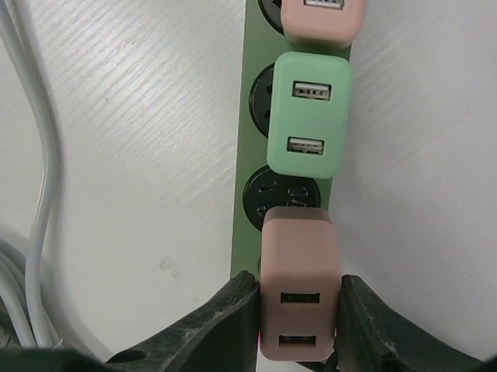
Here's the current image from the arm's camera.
<question>Suppose a depth sensor read the empty round socket as exactly as far away as the dusty pink USB plug at 299,256, and the reading for the dusty pink USB plug at 299,256 was accurate. Was the reading for the empty round socket too low or too high?
a. too low
b. too high</question>
<answer>a. too low</answer>
<question>Flicking between left and right images of a stereo camera here, which would appear to jump more: the dusty pink USB plug at 299,256 or the empty round socket?
a. the dusty pink USB plug
b. the empty round socket</question>
<answer>a. the dusty pink USB plug</answer>
